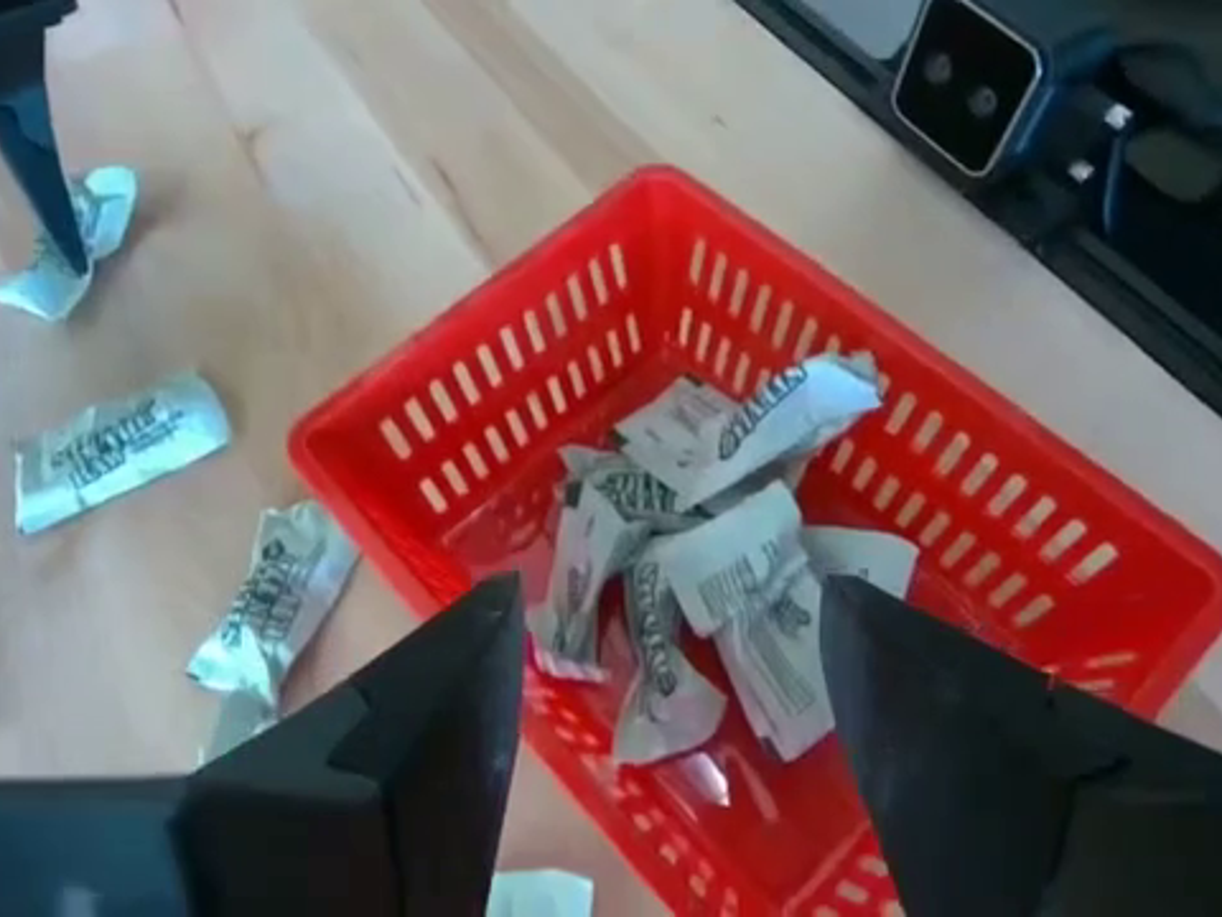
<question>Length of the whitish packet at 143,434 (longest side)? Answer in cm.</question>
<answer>Around 5.9 cm, longest side.</answer>
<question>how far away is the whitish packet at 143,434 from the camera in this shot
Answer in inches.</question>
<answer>It's 9.2 in away.</answer>
